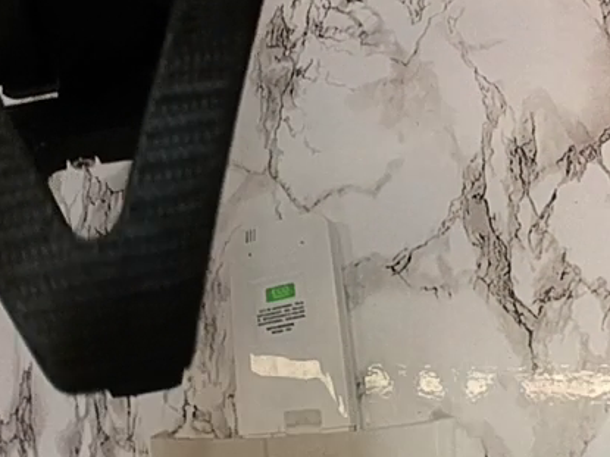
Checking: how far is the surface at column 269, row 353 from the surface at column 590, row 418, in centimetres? Best guess: 14.6 cm.
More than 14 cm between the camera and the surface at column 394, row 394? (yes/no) yes
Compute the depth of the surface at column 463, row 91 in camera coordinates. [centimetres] Looks like 24.7 cm.
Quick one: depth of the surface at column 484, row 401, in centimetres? The camera is 19.5 cm from the surface at column 484, row 401.
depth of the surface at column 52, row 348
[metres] Estimated at 0.043 m.
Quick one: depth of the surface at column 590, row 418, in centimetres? 17.5 cm, roughly.
